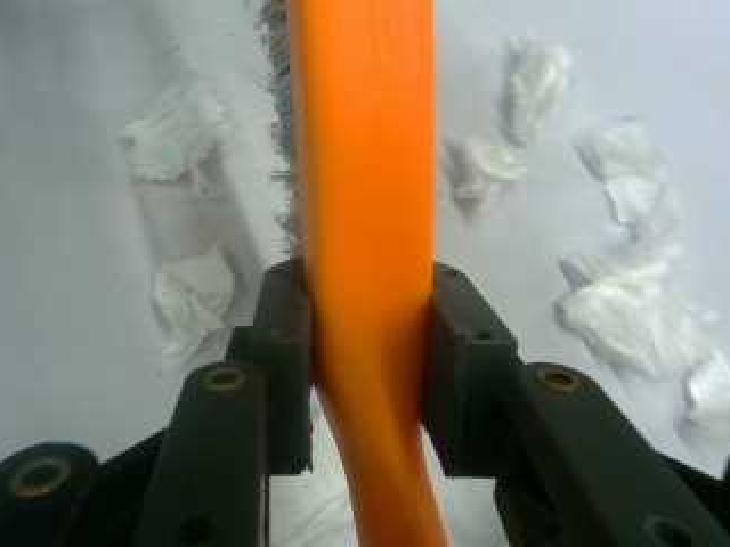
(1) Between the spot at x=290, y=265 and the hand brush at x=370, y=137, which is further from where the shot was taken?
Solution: the spot at x=290, y=265
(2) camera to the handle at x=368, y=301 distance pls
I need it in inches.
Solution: approx. 3.4 inches
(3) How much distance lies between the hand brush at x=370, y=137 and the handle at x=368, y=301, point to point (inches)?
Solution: approx. 1.1 inches
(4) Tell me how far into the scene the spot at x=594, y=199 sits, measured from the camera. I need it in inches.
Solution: approx. 9.9 inches
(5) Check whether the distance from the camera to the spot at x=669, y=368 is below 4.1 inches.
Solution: no
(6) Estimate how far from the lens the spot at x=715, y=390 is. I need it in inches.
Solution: approx. 8.6 inches
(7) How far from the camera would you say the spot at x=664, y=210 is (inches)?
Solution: approx. 9.6 inches
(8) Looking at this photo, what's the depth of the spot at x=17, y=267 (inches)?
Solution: approx. 7.5 inches
